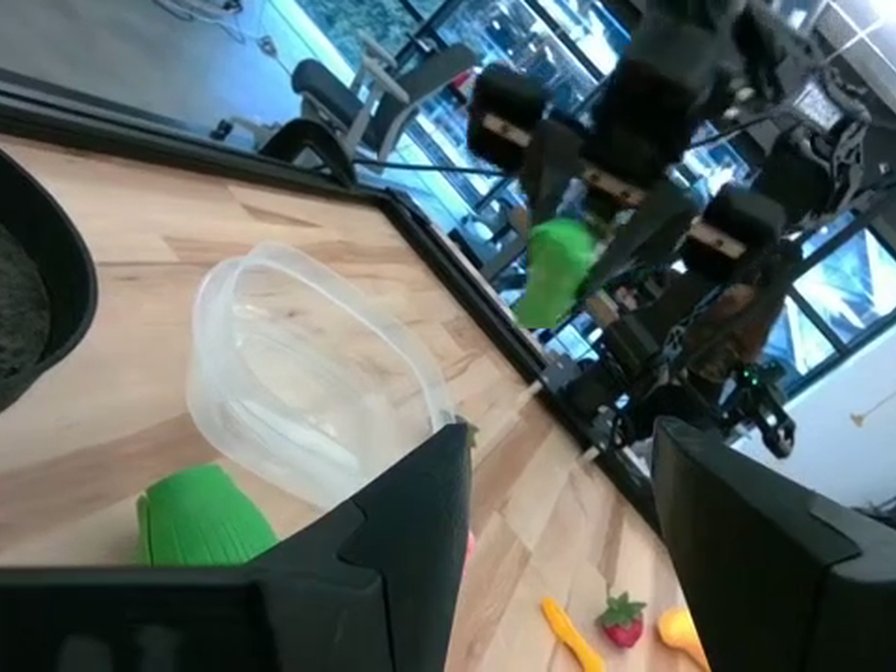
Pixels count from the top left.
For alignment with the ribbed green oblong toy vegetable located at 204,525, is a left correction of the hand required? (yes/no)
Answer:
yes
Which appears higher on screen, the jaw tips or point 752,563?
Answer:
the jaw tips
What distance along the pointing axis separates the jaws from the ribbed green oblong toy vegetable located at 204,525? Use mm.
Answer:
87 mm
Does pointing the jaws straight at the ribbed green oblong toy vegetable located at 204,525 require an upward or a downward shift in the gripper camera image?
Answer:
down
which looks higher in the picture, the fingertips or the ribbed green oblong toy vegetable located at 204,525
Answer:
the fingertips
